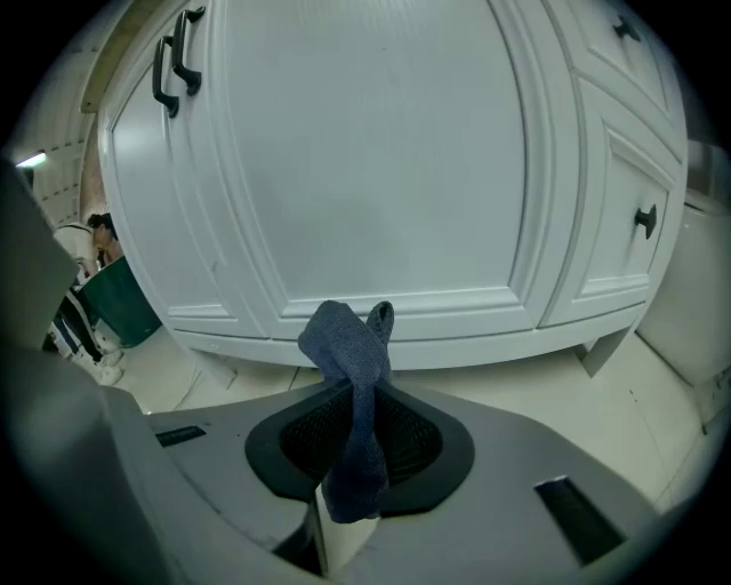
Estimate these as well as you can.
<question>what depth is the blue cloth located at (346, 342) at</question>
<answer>4.2 in</answer>
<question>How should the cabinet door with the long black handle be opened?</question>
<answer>Grip the black handle firmly and pull it gently outward, keeping the space in front of the door clear.</answer>
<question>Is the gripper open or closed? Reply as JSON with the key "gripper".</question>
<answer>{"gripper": "closed"}</answer>
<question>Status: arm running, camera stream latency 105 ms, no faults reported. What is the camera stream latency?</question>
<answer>105 ms</answer>
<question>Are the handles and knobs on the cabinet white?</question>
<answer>No, they are black.</answer>
